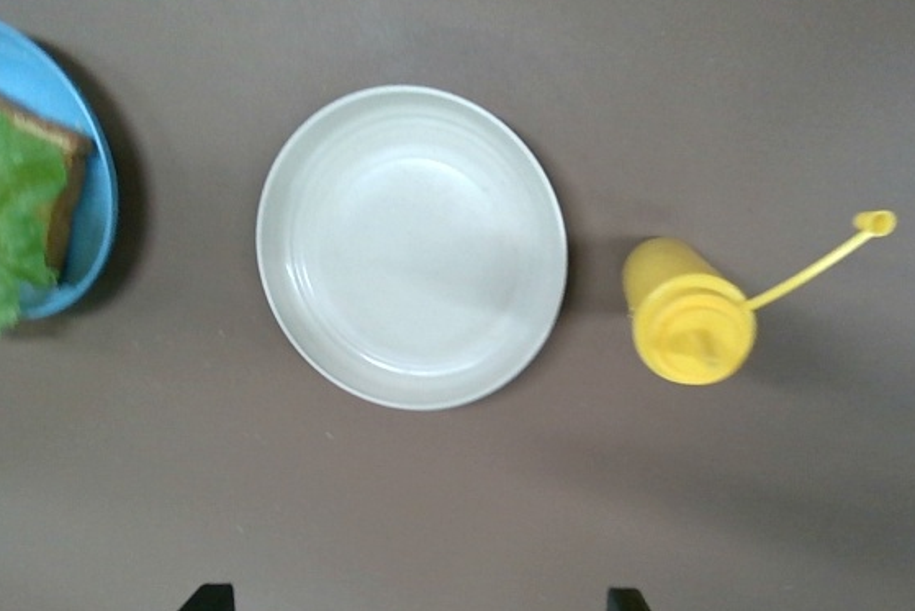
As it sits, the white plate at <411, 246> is 2.0 cm tall.
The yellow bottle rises 15.1 cm from the tabletop.
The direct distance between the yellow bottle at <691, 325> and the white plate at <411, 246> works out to 21.3 cm.
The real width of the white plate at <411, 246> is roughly 19.9 cm.
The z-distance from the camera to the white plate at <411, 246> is 41.0 cm.
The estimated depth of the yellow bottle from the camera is 25.0 cm.
